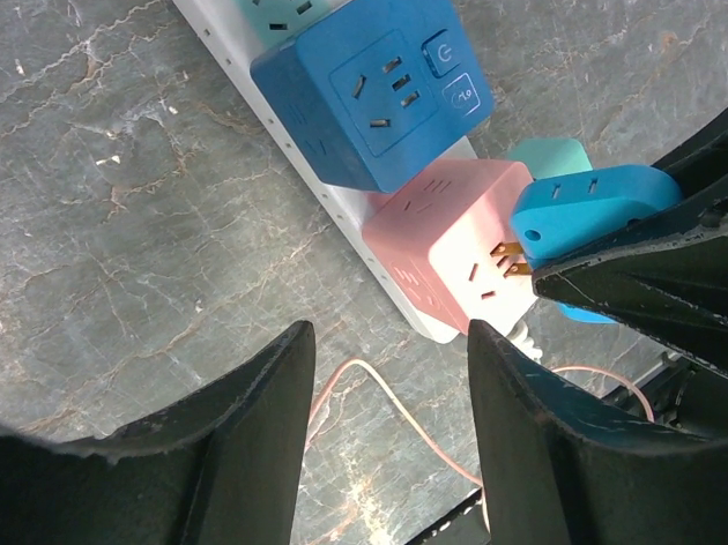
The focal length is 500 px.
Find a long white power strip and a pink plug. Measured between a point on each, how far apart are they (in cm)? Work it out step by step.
Long white power strip: pixel (213, 14), depth ≈ 18.8 cm
Pink plug: pixel (437, 229), depth ≈ 19.7 cm
Gap in the image plane ≈ 11.8 cm
Depth gap = 19.7 − 18.8 = 0.9 cm
Distance = √(gap in the image plane² + depth gap²) = √(11.8² + 0.9²) = 11.8 cm
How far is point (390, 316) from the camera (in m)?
0.294
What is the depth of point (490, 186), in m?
0.199
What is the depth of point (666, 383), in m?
0.454
